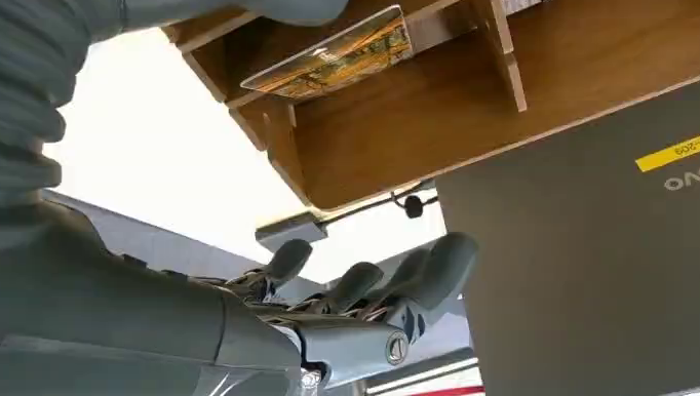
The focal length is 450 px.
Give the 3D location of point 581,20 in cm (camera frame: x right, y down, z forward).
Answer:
(10.3, -7.9, 19.4)

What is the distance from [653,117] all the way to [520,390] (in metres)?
0.218

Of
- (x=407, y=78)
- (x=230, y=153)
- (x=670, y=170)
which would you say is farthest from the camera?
(x=230, y=153)

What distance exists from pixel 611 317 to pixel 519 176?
5.12 inches

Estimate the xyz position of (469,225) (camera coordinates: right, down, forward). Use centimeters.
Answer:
(9.4, 2.1, 34.7)

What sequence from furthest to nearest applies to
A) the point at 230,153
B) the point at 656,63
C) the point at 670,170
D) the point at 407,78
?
1. the point at 230,153
2. the point at 670,170
3. the point at 407,78
4. the point at 656,63

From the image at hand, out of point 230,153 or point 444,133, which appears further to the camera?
point 230,153

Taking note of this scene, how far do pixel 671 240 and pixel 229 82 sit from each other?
10.48 inches

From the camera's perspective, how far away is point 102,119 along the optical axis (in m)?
0.304

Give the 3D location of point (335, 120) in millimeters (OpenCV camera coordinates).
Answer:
(-7, -39, 227)

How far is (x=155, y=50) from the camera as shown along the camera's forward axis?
26.6 cm

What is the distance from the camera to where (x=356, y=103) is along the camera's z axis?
228 mm

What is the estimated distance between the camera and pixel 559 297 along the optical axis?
0.905ft

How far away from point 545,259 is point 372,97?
0.551 feet

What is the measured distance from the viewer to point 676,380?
219 mm

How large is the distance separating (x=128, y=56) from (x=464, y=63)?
0.194m

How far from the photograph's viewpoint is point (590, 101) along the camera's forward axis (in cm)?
17.7

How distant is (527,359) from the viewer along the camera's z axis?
0.867 ft

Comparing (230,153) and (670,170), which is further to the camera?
(230,153)

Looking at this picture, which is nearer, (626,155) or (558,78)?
(558,78)

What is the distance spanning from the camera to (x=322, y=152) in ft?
0.722

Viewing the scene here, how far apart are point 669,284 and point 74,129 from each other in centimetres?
39.0

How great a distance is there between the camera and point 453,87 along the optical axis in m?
0.209
